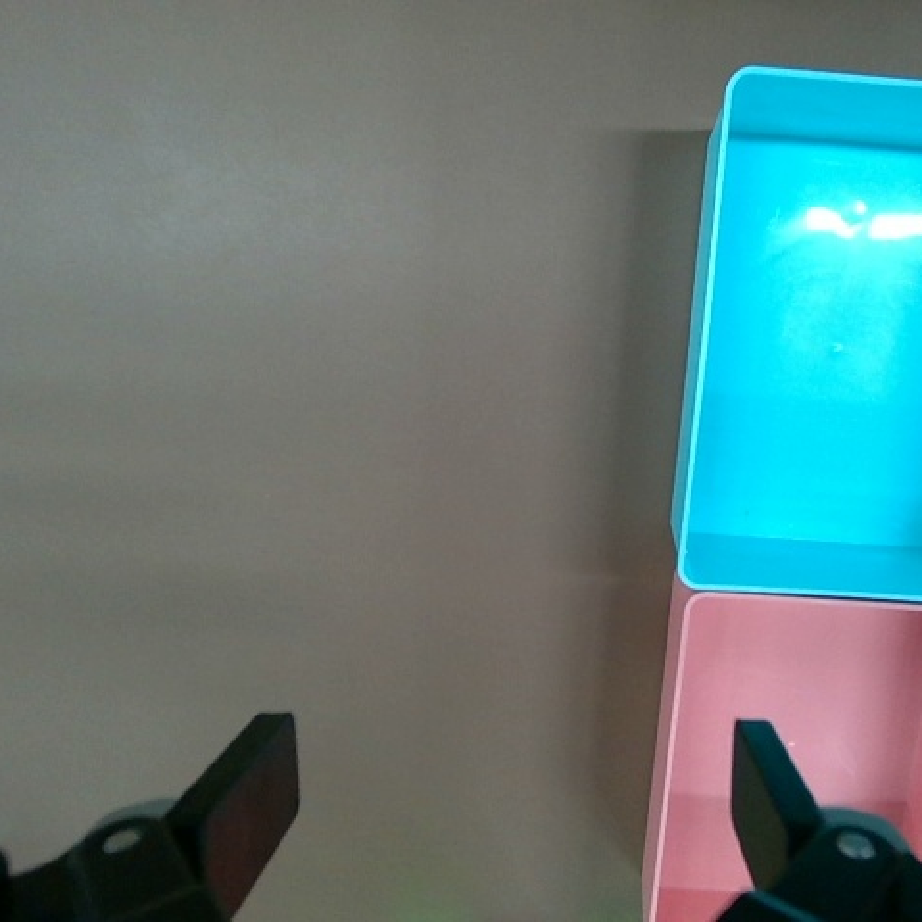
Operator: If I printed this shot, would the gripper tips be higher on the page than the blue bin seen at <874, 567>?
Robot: no
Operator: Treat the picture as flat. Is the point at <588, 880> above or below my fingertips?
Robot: below
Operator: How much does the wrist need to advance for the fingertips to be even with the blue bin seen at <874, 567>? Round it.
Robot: 37 cm
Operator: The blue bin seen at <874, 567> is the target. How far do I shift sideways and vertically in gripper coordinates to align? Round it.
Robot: 24 cm to the right and 6 cm down
